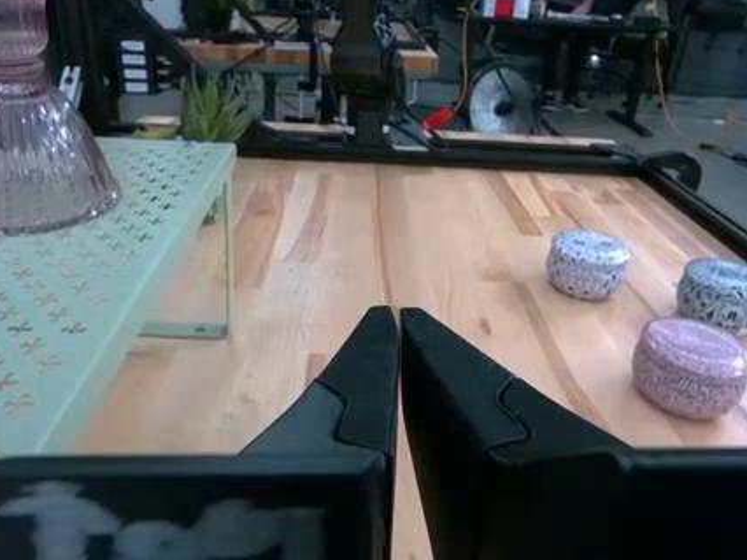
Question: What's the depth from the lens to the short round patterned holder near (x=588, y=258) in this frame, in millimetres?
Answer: 452

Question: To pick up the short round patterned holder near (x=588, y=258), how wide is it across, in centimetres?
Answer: 5.8

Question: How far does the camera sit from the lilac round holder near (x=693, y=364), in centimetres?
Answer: 33.2

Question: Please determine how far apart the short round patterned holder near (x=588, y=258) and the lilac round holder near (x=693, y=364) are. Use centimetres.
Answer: 13.4

